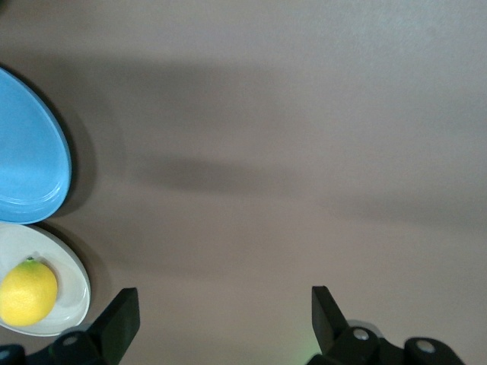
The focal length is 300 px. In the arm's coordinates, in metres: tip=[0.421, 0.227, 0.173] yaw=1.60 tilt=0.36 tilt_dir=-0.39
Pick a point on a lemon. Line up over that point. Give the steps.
Lemon: pixel (27, 293)
Spot straight below the gripper: (257, 169)
Offset right in the picture ≈ -0.290 m
Offset up in the picture ≈ -0.160 m
Picture right, in the arm's axes = (cos(yaw), sin(yaw)) = (cos(1.60), sin(1.60)) = (-0.029, 1.000)
Picture up, in the arm's axes = (-sin(yaw), cos(yaw)) = (-1.000, -0.029)
Move = offset right × picture right + offset up × picture up = -0.290 × (-0.029, 1.000) + (-0.160) × (-1.000, -0.029) = (0.168, -0.285) m
Goal = tip + move = (0.421, 0.227) + (0.168, -0.285) = (0.589, -0.058) m
Distance to move = √(0.168² + (-0.285)²) = 0.331 m
Lined up already (within 0.02 m)? 0.331 ≥ 0.02, so no
